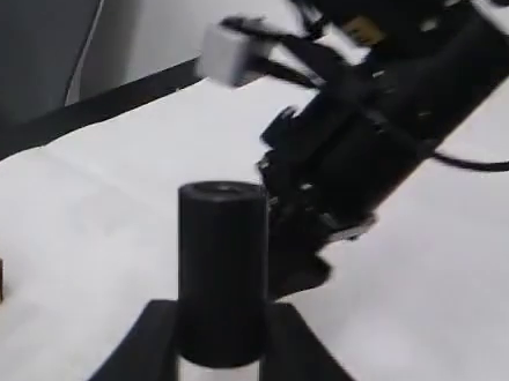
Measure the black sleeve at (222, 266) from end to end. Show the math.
Physical size ≈ 3.9 cm
Edges: (222, 181), (222, 367)
Size in pixels = 367 − 181 = 186 px
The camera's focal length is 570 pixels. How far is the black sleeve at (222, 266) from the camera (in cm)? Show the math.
Depth = focal length × physical size / size in pixels = 570 × 3.9 / 186 = 12.0 cm
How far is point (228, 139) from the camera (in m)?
0.688
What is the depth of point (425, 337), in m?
0.450
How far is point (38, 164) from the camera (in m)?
0.599
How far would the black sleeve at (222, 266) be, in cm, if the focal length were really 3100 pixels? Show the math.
Depth = focal length × physical size / size in pixels = 3100 × 3.9 / 186 = 65.0 cm
